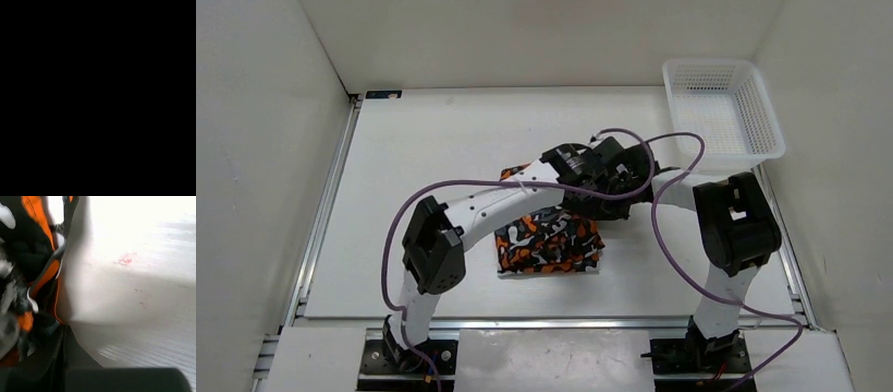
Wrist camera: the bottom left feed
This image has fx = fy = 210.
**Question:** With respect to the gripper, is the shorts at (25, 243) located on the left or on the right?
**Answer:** left

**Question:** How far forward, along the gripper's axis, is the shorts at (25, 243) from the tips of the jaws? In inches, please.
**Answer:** 0.3

